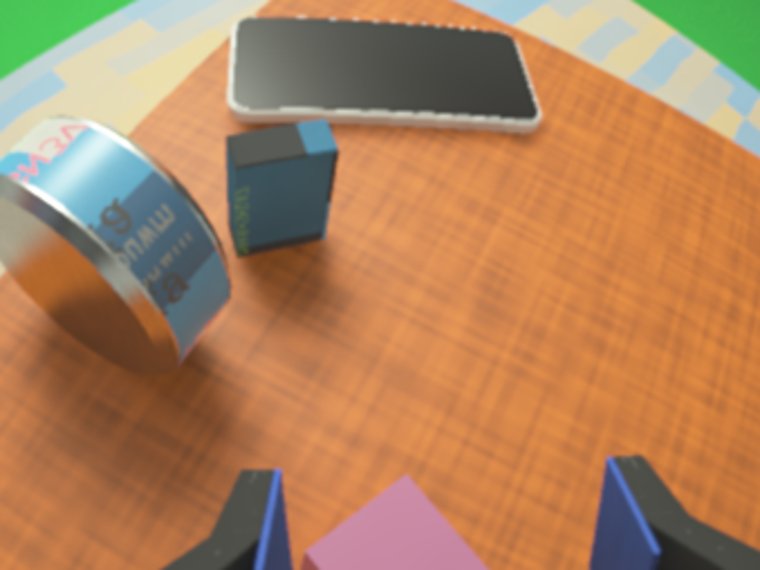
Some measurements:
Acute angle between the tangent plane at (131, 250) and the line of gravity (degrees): 50
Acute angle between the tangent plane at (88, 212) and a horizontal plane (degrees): 19
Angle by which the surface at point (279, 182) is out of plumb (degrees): 0
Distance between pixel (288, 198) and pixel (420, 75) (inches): 4.6
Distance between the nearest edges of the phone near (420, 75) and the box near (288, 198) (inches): 1.9
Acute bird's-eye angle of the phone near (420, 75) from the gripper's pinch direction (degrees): 4
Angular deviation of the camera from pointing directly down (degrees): 33
